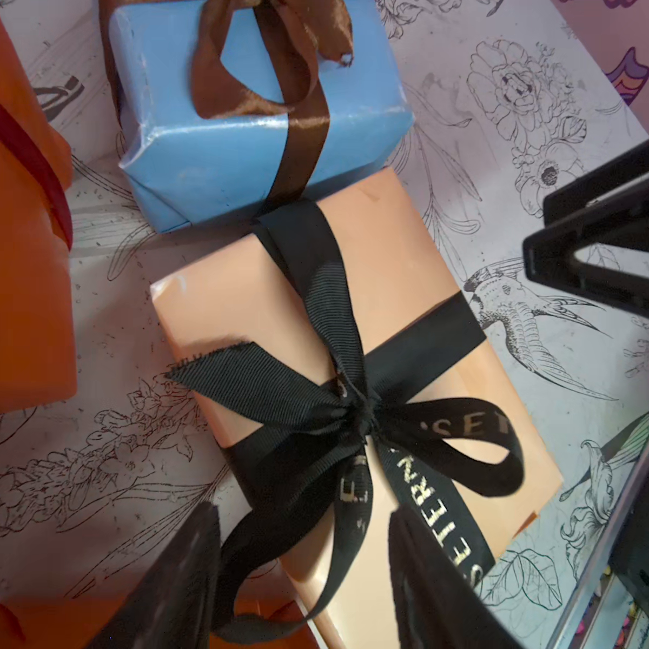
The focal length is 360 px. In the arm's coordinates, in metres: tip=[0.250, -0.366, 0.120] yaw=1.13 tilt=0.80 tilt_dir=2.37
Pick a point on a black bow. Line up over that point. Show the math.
Black bow: at (358, 415)
Going straight down, the gripper lands at: (274, 500)
Error right in the picture ≈ 0.030 m
Error up in the picture ≈ 0.027 m
Picture right, in the arm's axes = (cos(yaw), sin(yaw)) = (cos(1.13), sin(1.13)) = (0.427, 0.904)
Picture up, in the arm's axes = (-sin(yaw), cos(yaw)) = (-0.904, 0.427)
Move = error right · picture right + error up · picture up = 0.030 · (0.427, 0.904) + 0.027 · (-0.904, 0.427) = (-0.012, 0.039) m
Goal = tip + move = (0.250, -0.366) + (-0.012, 0.039) = (0.238, -0.327) m
Distance to move = √((-0.012)² + 0.039²) = 0.041 m
Lined up before the move (within 0.02 m)? 0.041 ≥ 0.02, so no
